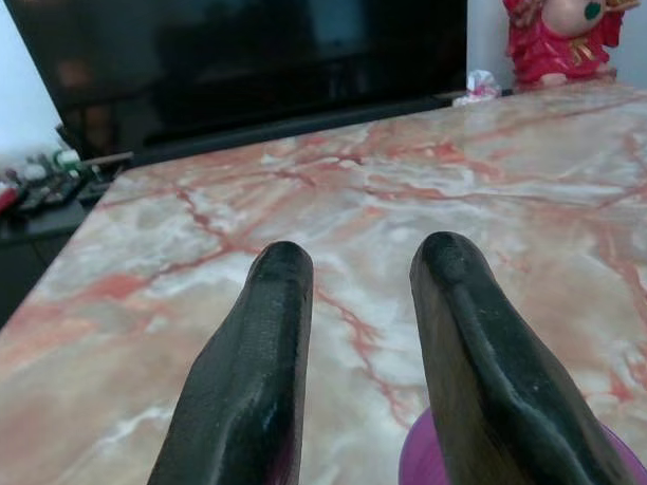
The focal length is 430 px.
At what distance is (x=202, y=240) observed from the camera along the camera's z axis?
1.615ft

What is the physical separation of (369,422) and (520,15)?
3.900ft

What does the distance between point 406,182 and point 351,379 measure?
1.013ft

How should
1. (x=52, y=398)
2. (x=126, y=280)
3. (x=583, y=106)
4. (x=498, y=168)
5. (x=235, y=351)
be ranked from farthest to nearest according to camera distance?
1. (x=583, y=106)
2. (x=498, y=168)
3. (x=126, y=280)
4. (x=52, y=398)
5. (x=235, y=351)

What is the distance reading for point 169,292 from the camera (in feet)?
1.36

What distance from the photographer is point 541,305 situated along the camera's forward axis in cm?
31.4

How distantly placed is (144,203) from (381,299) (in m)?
0.42

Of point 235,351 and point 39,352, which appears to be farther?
point 39,352

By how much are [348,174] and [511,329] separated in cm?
52.9

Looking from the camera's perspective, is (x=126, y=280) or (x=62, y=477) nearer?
(x=62, y=477)

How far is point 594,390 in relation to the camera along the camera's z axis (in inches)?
9.86

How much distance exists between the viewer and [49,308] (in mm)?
426

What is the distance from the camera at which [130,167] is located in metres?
1.14

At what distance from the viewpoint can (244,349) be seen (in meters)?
0.06

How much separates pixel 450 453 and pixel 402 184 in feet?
1.56

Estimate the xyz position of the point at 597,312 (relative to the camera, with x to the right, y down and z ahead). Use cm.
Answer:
(19.4, 4.9, 30.1)

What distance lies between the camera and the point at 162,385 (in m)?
0.31

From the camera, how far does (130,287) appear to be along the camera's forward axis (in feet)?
1.42

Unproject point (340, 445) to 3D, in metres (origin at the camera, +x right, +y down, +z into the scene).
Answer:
(0.010, 0.117, 0.248)

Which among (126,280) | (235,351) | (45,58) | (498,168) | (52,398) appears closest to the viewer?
(235,351)

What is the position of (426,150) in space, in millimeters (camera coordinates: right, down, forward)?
(148, -132, 615)

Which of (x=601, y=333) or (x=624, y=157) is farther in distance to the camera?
(x=624, y=157)

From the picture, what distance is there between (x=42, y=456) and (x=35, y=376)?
0.09 meters
